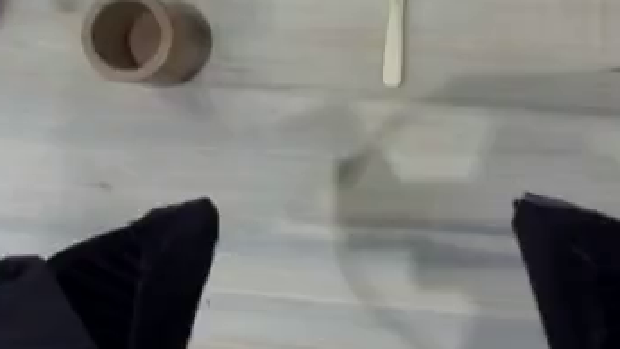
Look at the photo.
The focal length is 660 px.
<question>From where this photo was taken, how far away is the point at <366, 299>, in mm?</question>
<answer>About 463 millimetres from the camera.</answer>
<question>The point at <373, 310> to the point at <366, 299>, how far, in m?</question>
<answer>It comes to 0.009 metres.</answer>
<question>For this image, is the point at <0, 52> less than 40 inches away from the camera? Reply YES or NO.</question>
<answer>YES</answer>
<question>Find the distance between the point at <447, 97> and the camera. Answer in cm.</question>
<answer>About 44.4 centimetres.</answer>
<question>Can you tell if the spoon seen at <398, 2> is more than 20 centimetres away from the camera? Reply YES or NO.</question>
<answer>YES</answer>
